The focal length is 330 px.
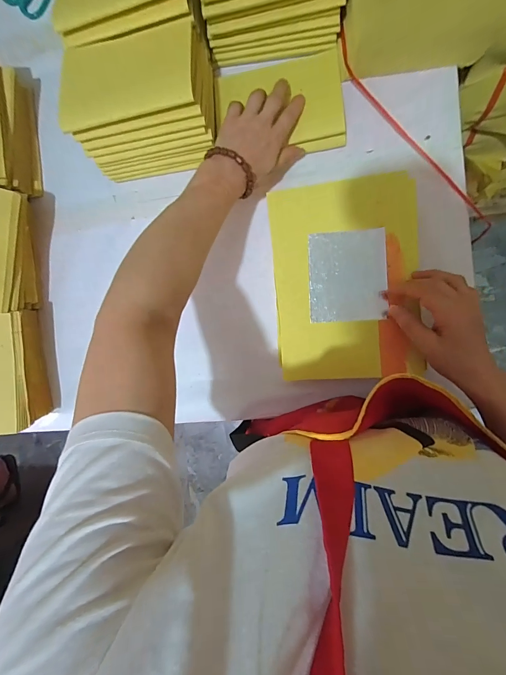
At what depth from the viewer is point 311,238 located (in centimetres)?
38.8

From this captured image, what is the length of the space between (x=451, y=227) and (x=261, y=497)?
39.6 centimetres

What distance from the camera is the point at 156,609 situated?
0.135 meters

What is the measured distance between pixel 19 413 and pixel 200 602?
415mm

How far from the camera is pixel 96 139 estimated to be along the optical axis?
0.406 metres

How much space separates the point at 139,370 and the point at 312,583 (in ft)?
0.515

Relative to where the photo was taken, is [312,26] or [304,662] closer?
[304,662]

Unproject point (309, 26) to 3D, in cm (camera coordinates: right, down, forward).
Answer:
(7.0, -38.4, 40.7)

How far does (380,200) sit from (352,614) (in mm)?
371

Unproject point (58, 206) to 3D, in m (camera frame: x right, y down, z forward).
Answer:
(-0.300, -0.202, 0.508)

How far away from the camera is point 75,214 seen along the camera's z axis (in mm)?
502

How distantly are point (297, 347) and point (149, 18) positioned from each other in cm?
41.7

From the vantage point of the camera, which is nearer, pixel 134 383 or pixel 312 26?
pixel 134 383

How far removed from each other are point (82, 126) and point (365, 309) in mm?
400

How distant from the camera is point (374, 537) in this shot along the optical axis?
0.168 m

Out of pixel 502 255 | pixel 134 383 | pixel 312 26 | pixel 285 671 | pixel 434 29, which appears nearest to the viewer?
pixel 285 671

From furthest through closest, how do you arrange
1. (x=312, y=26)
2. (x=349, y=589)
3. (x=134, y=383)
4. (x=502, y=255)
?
(x=502, y=255) → (x=312, y=26) → (x=134, y=383) → (x=349, y=589)

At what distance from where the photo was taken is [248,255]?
0.458m

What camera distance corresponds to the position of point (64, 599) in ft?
0.442

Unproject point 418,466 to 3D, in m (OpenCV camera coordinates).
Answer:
(0.100, 0.078, 0.198)

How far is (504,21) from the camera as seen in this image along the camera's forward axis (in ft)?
1.086

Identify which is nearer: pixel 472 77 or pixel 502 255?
pixel 472 77

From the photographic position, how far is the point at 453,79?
0.408 m
